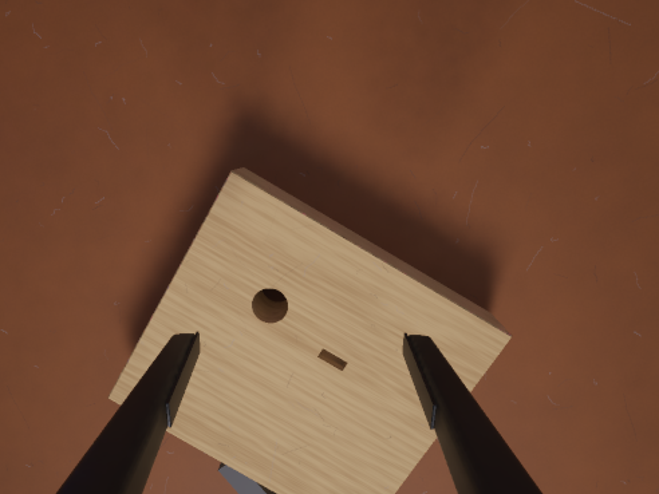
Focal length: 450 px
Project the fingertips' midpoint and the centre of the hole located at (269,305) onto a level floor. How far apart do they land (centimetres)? 1.5
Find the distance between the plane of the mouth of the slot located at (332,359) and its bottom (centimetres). 0.4
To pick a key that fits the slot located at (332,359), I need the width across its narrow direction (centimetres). 0.4
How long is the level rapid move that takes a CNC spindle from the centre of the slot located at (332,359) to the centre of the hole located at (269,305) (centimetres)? 3.2
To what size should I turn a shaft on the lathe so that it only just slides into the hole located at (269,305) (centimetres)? 1.4
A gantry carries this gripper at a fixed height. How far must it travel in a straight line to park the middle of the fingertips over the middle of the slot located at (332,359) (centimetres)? 2.5
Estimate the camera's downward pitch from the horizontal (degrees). 77
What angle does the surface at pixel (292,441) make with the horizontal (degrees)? 0
